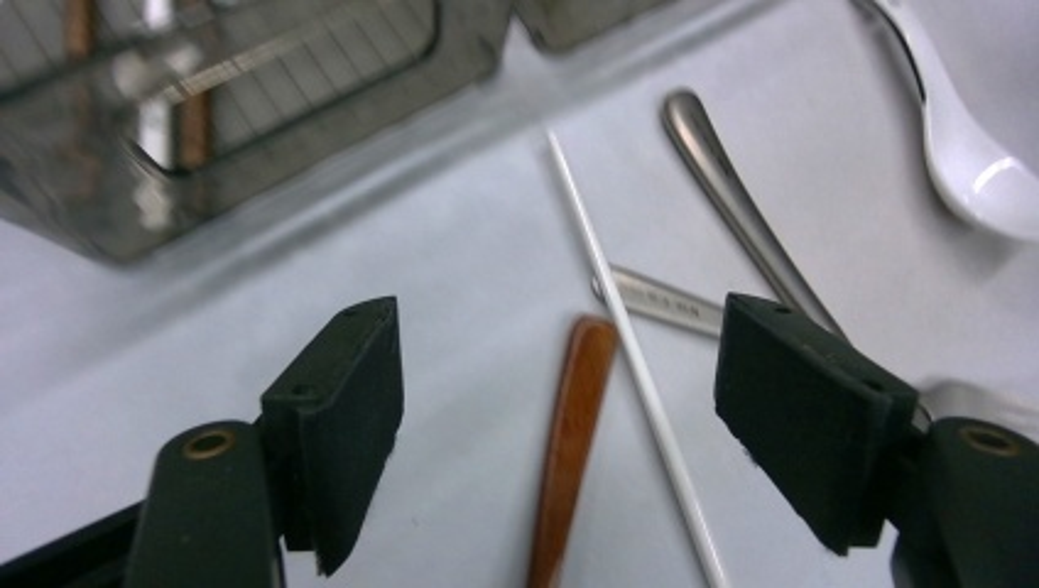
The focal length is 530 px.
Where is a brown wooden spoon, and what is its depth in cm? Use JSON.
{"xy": [569, 442], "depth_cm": 17.0}
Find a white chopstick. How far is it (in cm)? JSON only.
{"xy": [626, 341], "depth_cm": 18.4}
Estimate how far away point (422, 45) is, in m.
0.15
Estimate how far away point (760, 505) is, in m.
0.18
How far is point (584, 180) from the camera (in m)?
0.20
